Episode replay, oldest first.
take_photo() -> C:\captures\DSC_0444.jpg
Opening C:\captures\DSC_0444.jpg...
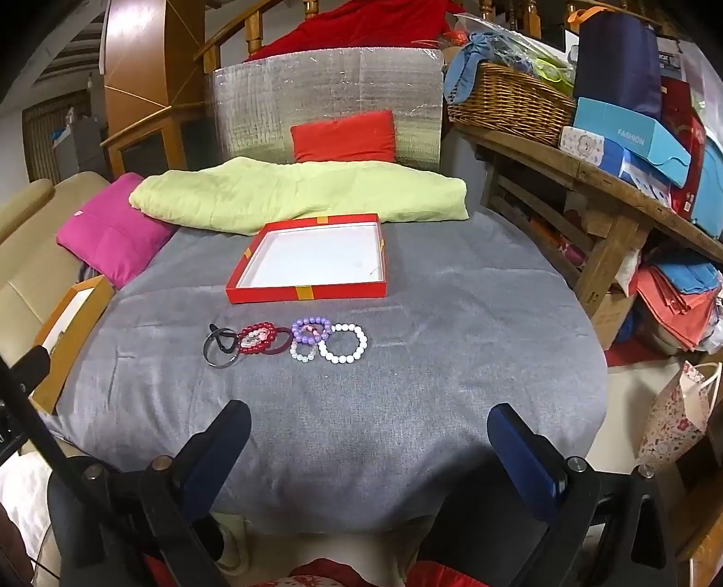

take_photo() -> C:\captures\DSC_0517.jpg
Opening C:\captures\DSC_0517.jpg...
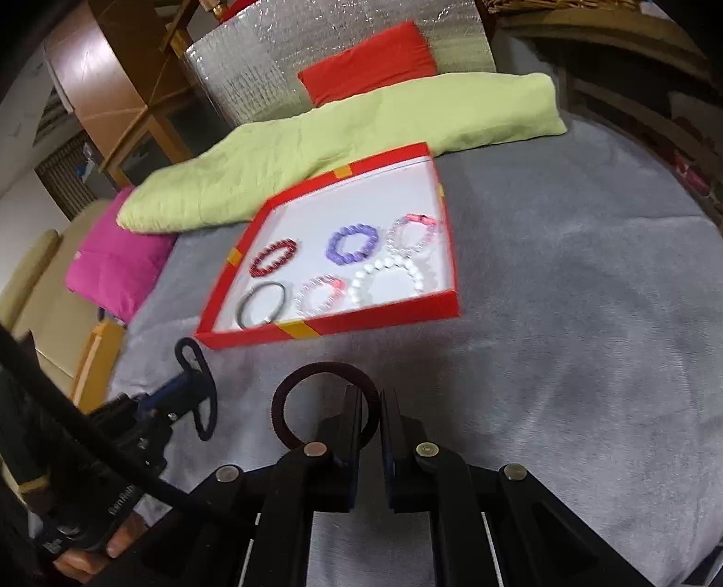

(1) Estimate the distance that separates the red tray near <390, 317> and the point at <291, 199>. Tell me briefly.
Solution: 314 mm
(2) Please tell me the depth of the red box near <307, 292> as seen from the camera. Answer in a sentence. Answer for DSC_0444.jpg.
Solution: It's 439 mm away.
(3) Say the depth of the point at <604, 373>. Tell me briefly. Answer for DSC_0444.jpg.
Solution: Close to 338 mm.
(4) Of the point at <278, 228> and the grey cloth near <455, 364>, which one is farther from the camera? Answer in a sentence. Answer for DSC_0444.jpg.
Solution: It's the point at <278, 228>.
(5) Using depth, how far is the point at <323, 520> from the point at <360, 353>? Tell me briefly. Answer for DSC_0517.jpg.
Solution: Roughly 124 mm.
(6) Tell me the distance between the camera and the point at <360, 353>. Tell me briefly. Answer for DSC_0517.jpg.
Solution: Looks like 209 mm.
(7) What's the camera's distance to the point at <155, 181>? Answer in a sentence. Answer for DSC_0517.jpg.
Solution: The point at <155, 181> sits about 503 mm away.
